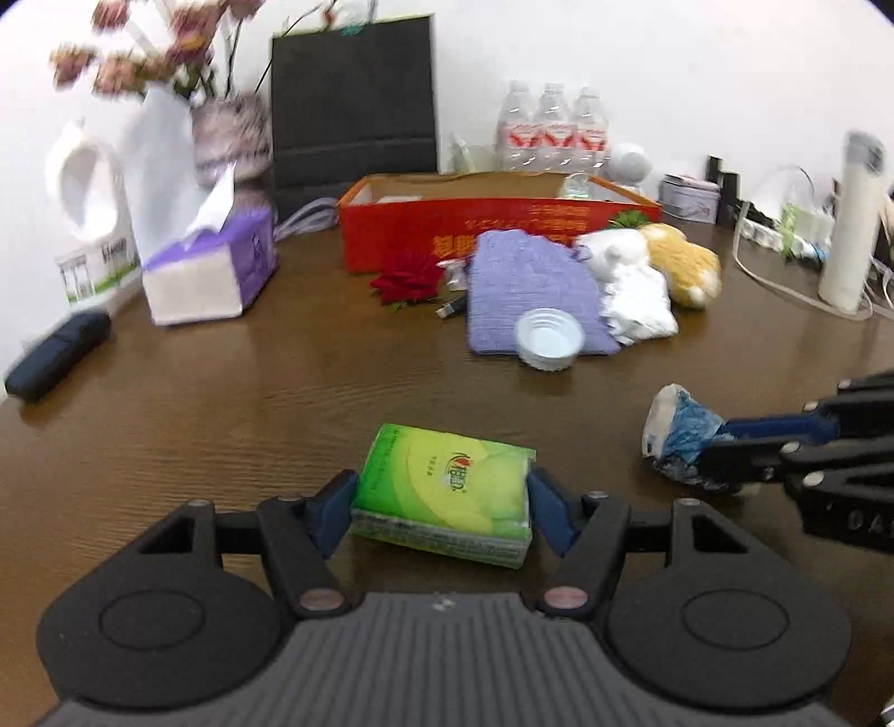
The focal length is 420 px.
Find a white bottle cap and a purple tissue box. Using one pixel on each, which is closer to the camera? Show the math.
White bottle cap: at (551, 339), depth ≈ 24.4 cm
Purple tissue box: at (207, 269), depth ≈ 29.8 cm
Depths: 24.4 < 29.8
Closer: white bottle cap
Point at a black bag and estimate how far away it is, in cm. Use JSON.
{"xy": [352, 95], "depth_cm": 49.6}
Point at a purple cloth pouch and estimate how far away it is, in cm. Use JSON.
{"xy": [526, 291], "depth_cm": 28.8}
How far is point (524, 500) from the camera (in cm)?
13.3
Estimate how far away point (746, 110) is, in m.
0.578
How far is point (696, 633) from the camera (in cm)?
4.5
